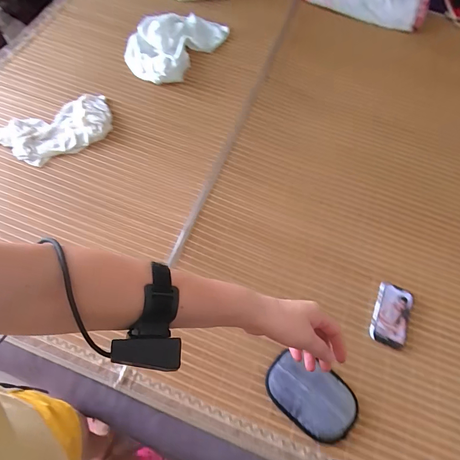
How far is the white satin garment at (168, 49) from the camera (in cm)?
111.5
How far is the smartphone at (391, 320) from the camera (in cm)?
84.3
